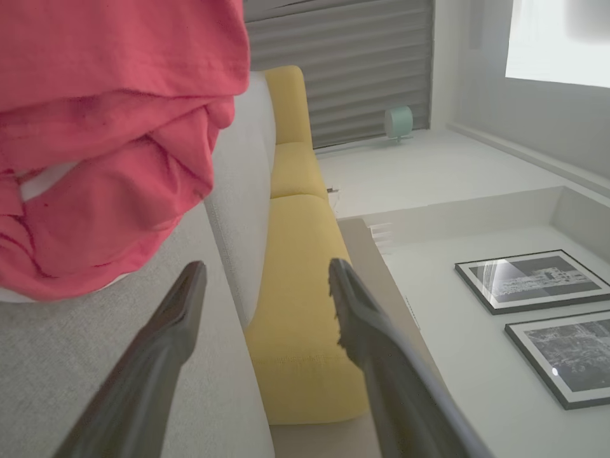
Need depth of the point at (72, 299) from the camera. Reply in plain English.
From the lens, the point at (72, 299) is about 0.159 m away.
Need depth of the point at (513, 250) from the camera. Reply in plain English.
From the lens, the point at (513, 250) is about 2.061 m away.
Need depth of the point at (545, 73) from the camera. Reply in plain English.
From the lens, the point at (545, 73) is about 2.560 m away.
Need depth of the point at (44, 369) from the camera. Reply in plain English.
From the lens, the point at (44, 369) is about 0.136 m away.
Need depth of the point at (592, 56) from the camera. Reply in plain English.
From the lens, the point at (592, 56) is about 2.224 m away.
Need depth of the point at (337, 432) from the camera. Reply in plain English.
From the lens, the point at (337, 432) is about 0.900 m away.
